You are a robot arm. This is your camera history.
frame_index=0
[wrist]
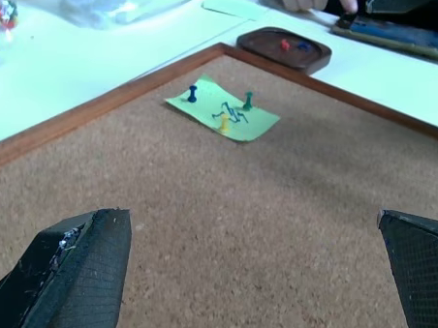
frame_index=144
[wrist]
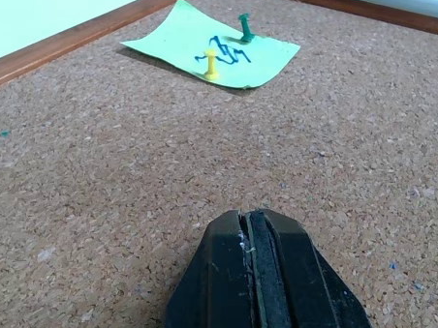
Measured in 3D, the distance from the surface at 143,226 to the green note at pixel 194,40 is 0.124 m.
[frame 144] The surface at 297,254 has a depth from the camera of 0.072 m.
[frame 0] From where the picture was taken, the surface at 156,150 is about 0.249 m away.
